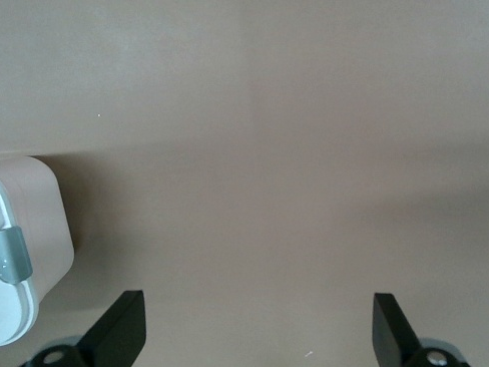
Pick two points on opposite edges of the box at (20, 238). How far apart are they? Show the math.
True size ≈ 23.2 cm
Edge pixels: (20, 157), (20, 337)
Size in pixels = 337 − 157 = 180 px
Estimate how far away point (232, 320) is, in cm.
62.8
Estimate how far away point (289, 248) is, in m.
0.598
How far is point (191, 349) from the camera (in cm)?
64.3
